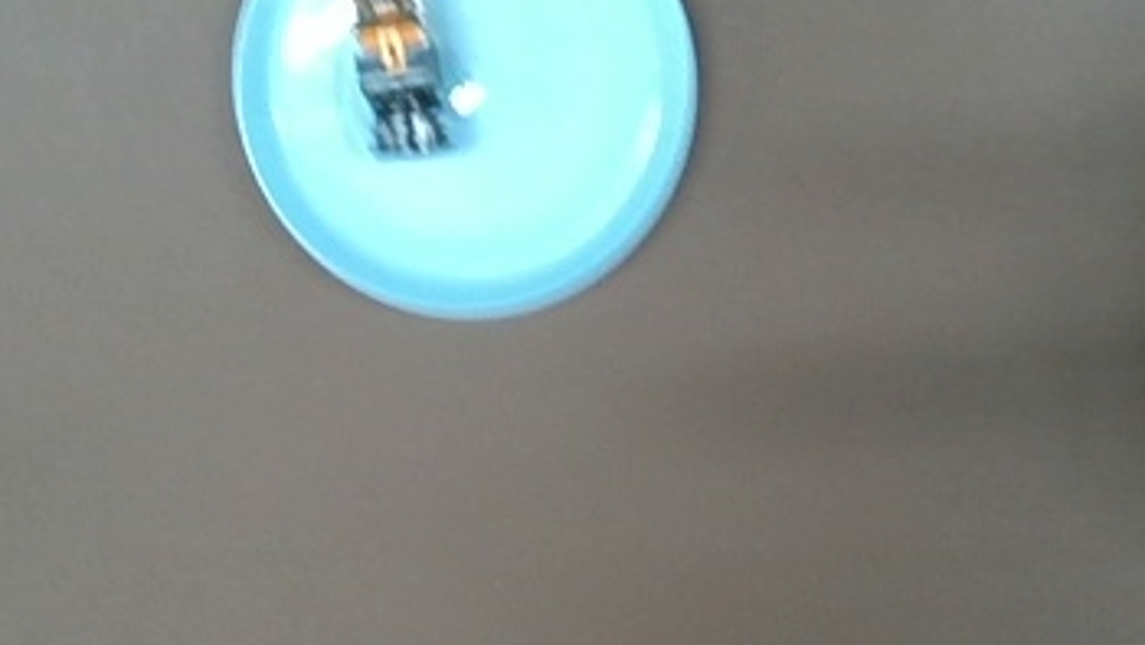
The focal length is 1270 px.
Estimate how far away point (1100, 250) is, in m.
0.53
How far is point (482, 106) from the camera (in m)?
0.52
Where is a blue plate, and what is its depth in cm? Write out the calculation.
Pixel: (561, 24)
Edges: (237, 80), (695, 80)
Size in pixels = 695 - 237 = 458 px
Actual size: about 18.5 cm
Distance = focal length * actual size / size in pixels = 1270 * 18.5 / 458 = 51.3 cm
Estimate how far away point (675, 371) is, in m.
0.55
